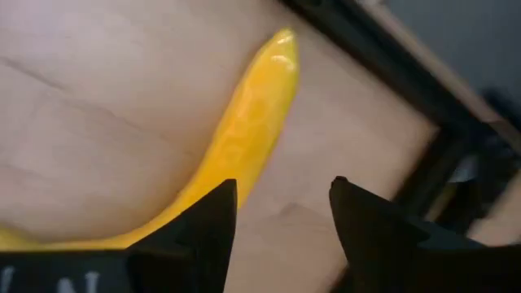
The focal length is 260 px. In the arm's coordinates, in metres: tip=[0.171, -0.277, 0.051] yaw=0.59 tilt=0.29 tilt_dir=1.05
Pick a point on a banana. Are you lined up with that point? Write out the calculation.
Banana: pixel (236, 146)
Spot straight below the gripper: (253, 156)
Offset right in the picture ~ -0.010 m
Offset up in the picture ~ 0.007 m
Picture right, in the arm's axes = (cos(yaw), sin(yaw)) = (cos(0.59), sin(0.59)) = (0.831, 0.556)
Picture up, in the arm's axes = (-sin(yaw), cos(yaw)) = (-0.556, 0.831)
Move = offset right * picture right + offset up * picture up = -0.010 * (0.831, 0.556) + 0.007 * (-0.556, 0.831) = (-0.012, 0.000) m
Goal = tip + move = (0.171, -0.277) + (-0.012, 0.000) = (0.159, -0.277) m
Length of the move = sqrt((-0.012)**2 + 0.000**2) = 0.012 m
Lined up (within 0.02 m)? 0.012 < 0.02, so yes
